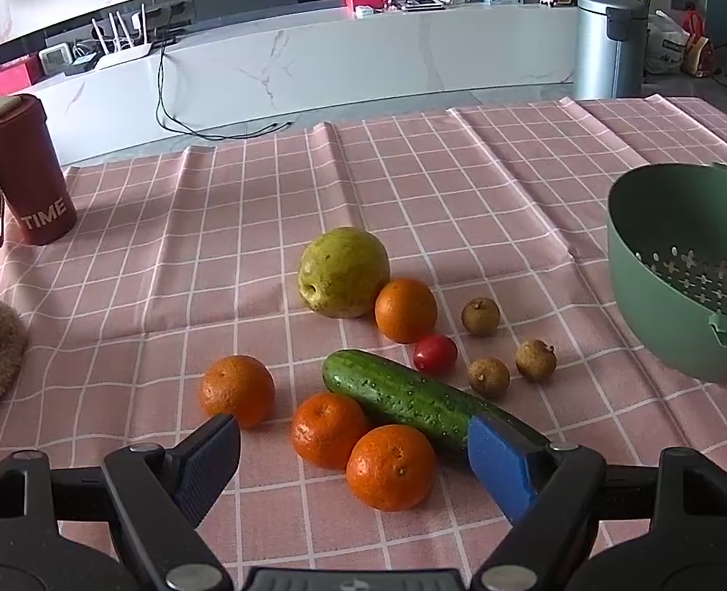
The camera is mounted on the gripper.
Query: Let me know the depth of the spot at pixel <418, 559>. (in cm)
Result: ~25.1cm
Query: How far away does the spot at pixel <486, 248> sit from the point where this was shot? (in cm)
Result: ~43.8cm
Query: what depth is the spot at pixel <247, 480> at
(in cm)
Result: ~29.4cm
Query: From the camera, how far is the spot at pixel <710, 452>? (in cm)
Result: ~27.0cm
